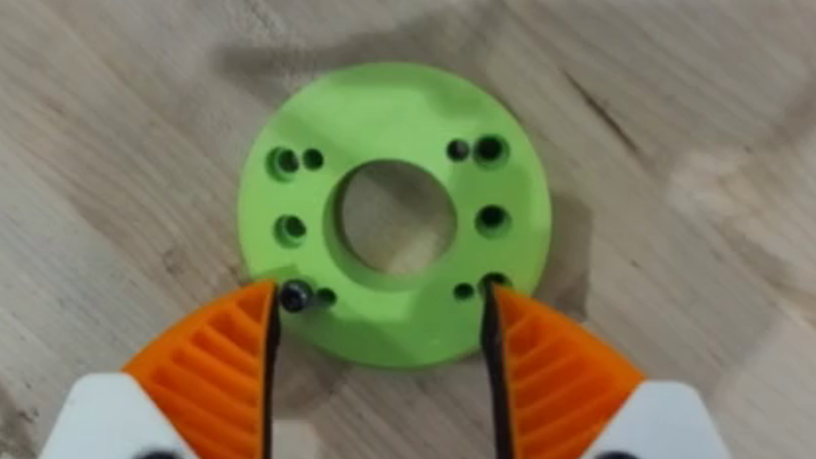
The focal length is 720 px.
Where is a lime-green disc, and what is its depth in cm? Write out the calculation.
Pixel: (389, 110)
Edges: (240, 214), (550, 214)
Span in pixels = 550 − 240 = 310 px
Real span ≈ 9.2 cm
Distance from the camera = focal length × real span / span in pixels = 720 × 9.2 / 310 = 21.4 cm
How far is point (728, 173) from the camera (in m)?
0.205
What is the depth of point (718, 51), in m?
0.198
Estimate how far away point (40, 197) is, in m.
0.233
